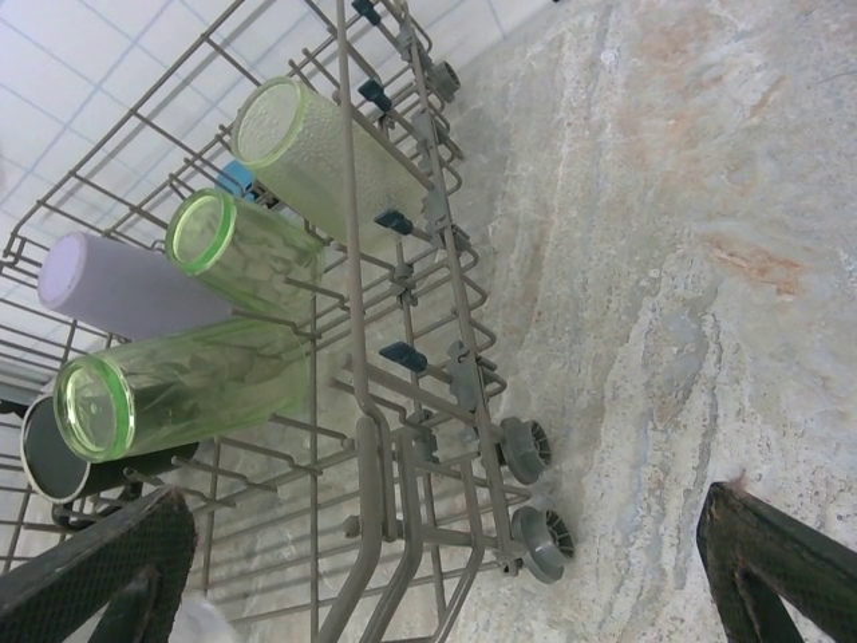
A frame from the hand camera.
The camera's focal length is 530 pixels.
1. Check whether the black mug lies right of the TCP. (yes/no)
No.
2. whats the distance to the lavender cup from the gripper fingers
About 36.9 centimetres.
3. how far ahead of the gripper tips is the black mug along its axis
About 21.8 centimetres.
